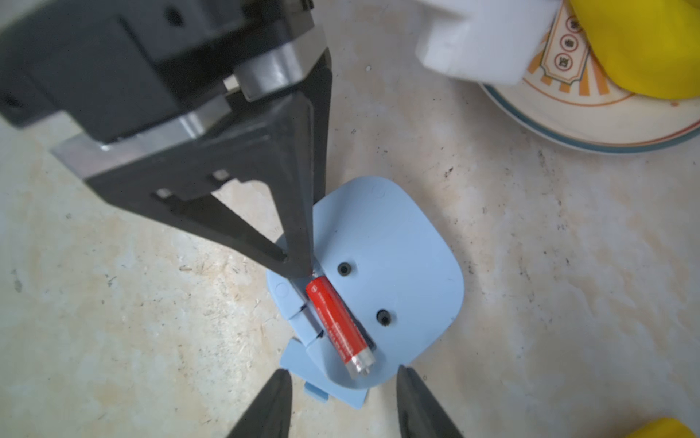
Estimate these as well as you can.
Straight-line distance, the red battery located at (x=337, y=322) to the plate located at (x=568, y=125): 180 mm.
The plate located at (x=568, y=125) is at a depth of 152 mm.
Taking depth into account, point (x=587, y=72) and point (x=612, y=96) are 21 mm apart.
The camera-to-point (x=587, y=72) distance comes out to 162 mm.
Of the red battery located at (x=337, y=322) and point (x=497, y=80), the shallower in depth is point (x=497, y=80).
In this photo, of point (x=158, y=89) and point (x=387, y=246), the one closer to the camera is point (x=158, y=89).
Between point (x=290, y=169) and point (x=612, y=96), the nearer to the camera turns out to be point (x=290, y=169).
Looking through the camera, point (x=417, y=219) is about 127 mm away.
